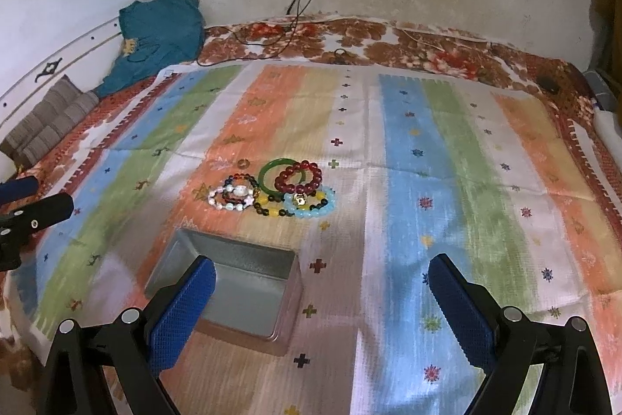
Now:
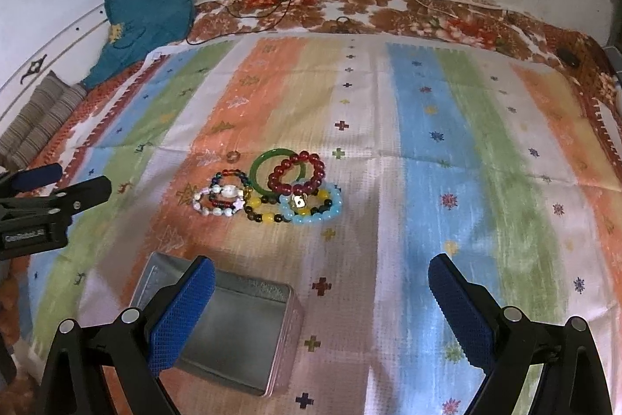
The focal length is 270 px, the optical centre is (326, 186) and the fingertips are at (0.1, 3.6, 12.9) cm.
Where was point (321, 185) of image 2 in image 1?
[319, 188]
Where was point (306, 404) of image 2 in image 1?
[303, 363]
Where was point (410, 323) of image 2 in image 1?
[393, 295]
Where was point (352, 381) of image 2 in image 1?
[344, 342]
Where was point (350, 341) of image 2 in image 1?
[342, 308]
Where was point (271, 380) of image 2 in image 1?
[273, 342]
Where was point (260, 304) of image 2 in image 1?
[266, 280]
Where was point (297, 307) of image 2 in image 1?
[297, 282]
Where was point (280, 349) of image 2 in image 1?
[282, 317]
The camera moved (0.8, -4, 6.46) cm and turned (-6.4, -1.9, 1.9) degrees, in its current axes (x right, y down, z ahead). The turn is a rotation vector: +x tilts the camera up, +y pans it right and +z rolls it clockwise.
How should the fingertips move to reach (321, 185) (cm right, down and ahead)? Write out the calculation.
In image 1: (319, 188)
Lens distortion: small
With the camera's turn undone = (319, 188) rotated by (6.4, 1.9, -1.9) degrees = (328, 158)
Shift in y = 158 - 185 = -27 px
Pixels from centre = 158 - 186 = -28 px
Depth = (focal length * move down - pixels from centre * move ahead) / shift = (270 * (-4) - (-28) * 6.46) / (-27) = (-1080 - (-180.88)) / (-27) = -899.12 / (-27) = 33.3 cm
Right of the camera = (x - centre x) * depth / focal length = (321 - 326) * 33.3 / 270 = -0.6 cm
Down from the camera = (y - centre y) * depth / focal length = (185 - 186) * 33.3 / 270 = -0.1 cm
From the fingertips = (right, down, depth) - fingertips = (-0.6, -0.1, 33.3) - (0.1, 3.6, 12.9) = (-0.7, -3.7, 20.4) cm
If I closed now, would that point be between the fingertips? no
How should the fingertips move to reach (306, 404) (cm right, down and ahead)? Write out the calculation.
In image 1: (303, 363)
Lens distortion: too large to triangulate
Estimated depth ≈ 17.6 cm
Right of the camera ≈ -1.7 cm
Down from the camera ≈ 18.8 cm
From the fingertips = (right, down, depth) - fingertips = (-1.7, 18.8, 17.6) - (0.1, 3.6, 12.9) = (-1.8, 15.2, 4.7) cm
If I closed now, would that point be between the fingertips? no
